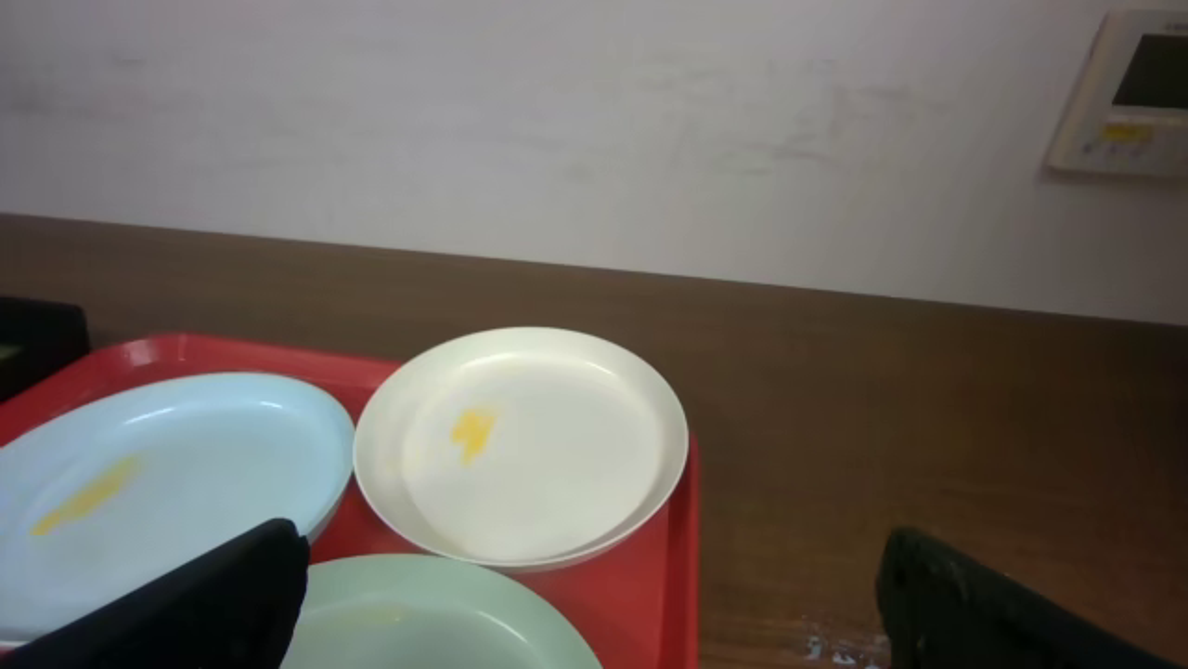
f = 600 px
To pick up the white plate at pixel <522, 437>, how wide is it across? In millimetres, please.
183mm

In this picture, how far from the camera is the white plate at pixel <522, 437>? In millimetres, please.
362mm

